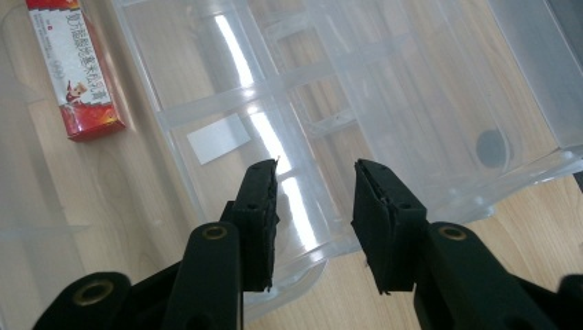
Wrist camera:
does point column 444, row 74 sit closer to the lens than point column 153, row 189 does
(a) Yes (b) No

b

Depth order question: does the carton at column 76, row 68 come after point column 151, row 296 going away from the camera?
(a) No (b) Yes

b

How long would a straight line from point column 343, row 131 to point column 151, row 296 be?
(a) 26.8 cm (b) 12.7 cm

a

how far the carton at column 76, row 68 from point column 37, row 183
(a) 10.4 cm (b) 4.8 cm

a

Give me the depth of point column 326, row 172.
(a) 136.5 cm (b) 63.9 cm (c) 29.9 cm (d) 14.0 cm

c

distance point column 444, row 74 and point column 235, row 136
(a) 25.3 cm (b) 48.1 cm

a

